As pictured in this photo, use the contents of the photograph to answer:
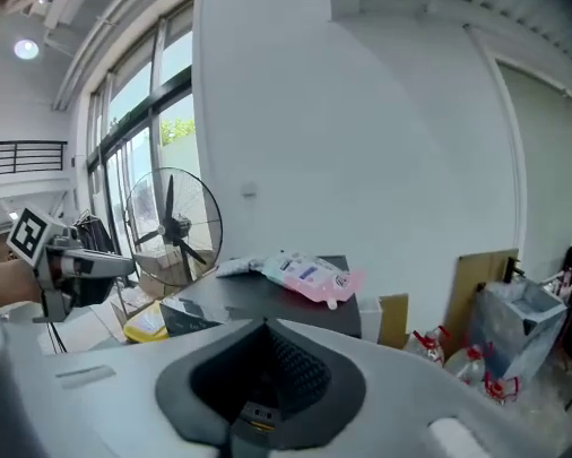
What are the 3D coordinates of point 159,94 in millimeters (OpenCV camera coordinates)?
(-1342, -1519, 1317)

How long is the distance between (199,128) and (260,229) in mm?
862

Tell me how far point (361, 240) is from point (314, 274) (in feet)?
1.954

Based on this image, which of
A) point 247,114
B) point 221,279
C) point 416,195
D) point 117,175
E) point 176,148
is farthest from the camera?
point 117,175

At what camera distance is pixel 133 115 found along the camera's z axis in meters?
1.436

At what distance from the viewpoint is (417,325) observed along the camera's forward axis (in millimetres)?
887

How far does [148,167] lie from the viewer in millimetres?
1604

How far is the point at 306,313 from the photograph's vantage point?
35.3 cm

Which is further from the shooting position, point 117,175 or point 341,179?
point 117,175

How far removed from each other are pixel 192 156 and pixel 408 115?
1.735m

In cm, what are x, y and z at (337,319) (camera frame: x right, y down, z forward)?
(10.8, 18.2, 32.1)

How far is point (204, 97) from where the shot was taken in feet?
3.305

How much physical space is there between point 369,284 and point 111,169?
11.515ft

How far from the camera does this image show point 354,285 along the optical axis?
43.3cm

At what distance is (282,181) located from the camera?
1002mm

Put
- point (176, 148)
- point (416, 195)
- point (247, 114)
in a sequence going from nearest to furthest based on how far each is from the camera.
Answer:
point (416, 195)
point (247, 114)
point (176, 148)

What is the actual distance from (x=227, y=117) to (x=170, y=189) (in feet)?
2.015

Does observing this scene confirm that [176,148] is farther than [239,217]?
Yes

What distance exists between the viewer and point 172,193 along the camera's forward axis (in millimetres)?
877

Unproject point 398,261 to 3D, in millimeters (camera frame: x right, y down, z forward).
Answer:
(648, 182, 900)

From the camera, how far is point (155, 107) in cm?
142.1

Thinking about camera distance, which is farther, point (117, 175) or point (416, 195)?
point (117, 175)

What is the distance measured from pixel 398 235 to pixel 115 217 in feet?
11.135
